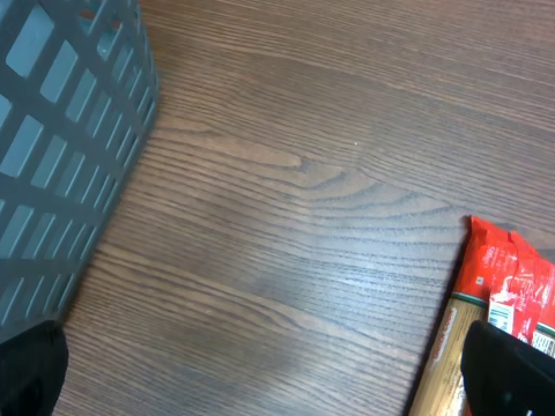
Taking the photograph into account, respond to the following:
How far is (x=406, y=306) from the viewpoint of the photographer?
30.7 cm

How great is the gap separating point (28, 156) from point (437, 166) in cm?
30.1

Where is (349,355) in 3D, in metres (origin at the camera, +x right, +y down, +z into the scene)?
(0.057, 0.117, 0.299)

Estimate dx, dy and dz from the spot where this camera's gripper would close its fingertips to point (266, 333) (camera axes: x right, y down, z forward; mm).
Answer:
(-4, 66, 205)

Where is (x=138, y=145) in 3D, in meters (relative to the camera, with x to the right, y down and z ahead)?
(-0.109, -0.049, 0.288)

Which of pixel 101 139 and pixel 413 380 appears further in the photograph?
pixel 413 380

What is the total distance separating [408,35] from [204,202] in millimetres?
245

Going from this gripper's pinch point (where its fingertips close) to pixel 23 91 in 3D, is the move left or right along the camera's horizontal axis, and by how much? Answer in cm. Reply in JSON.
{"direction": "left", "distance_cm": 9.3}

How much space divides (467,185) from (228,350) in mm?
244

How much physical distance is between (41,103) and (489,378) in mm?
180

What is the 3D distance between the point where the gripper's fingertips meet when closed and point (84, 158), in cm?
16.6

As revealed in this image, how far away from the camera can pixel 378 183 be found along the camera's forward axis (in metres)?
0.326

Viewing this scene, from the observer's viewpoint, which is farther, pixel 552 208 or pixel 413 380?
pixel 552 208

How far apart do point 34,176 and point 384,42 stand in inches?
12.33

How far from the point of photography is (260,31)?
351mm

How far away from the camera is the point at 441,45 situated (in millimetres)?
353

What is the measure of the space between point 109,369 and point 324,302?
181 millimetres

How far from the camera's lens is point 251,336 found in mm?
299

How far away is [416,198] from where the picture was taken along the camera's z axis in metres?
0.324

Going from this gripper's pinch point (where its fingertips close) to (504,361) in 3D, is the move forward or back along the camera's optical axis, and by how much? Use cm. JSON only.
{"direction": "back", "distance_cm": 2.0}

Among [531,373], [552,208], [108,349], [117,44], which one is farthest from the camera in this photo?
[552,208]

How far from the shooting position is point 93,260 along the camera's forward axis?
0.306 m

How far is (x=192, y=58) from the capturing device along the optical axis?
0.344 metres

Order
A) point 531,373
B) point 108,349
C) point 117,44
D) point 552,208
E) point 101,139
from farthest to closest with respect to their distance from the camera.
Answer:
point 552,208, point 108,349, point 101,139, point 117,44, point 531,373

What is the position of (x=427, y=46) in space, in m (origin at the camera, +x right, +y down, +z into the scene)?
(0.138, -0.149, 0.352)

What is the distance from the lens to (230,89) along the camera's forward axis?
0.339 m

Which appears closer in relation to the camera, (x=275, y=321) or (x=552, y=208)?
(x=275, y=321)
